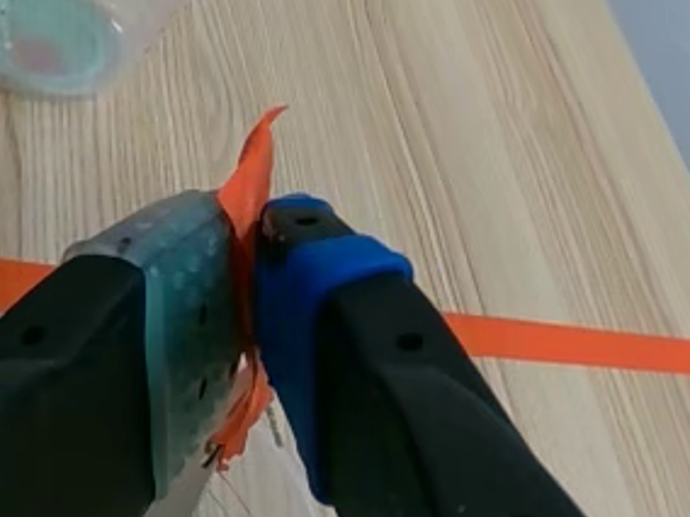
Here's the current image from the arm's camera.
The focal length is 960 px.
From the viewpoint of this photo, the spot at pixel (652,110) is 23 inches away.
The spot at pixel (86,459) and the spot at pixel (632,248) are 17 inches apart.
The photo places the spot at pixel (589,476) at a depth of 15 inches.
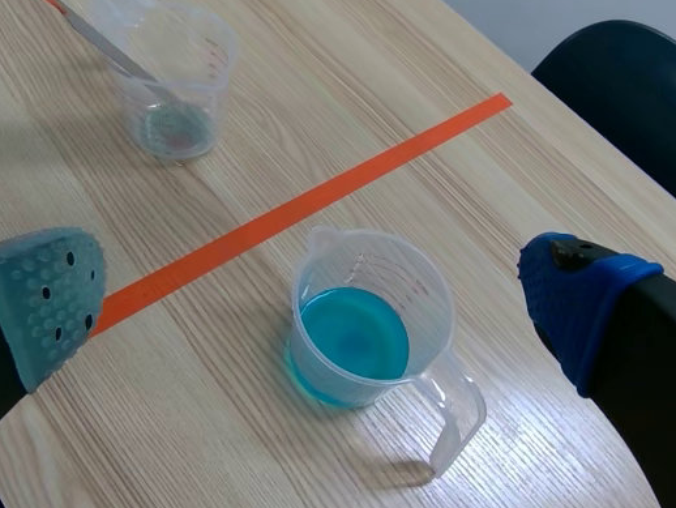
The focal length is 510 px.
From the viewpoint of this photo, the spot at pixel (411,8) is 23 inches away.
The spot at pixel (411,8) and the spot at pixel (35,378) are 24 inches apart.
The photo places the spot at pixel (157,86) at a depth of 13 inches.
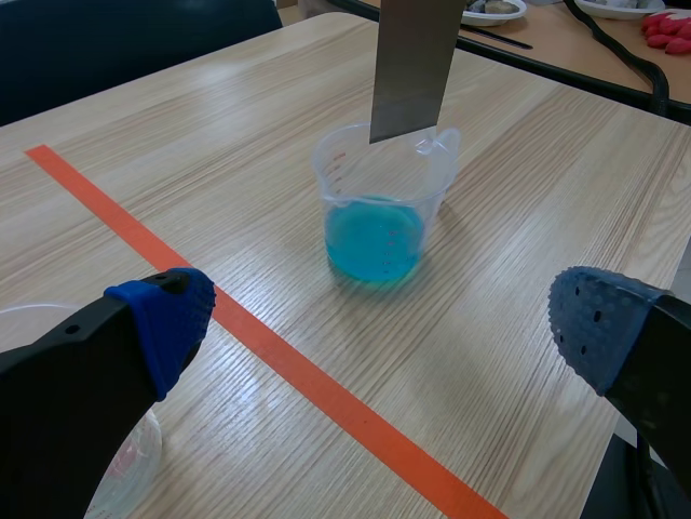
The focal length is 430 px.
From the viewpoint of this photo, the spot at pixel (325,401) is 10 inches away.
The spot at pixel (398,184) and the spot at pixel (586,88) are 16 inches apart.
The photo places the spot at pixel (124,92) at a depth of 20 inches.
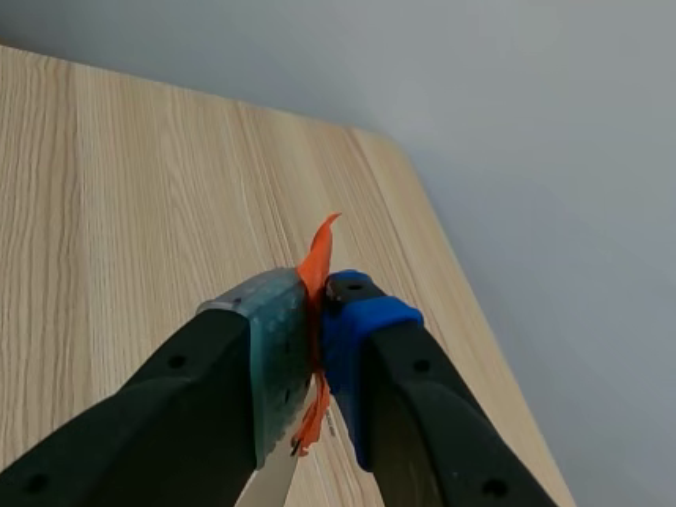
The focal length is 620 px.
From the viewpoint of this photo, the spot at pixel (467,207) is 33 inches away.
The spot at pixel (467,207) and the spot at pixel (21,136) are 21 inches apart.
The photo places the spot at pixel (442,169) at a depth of 32 inches.
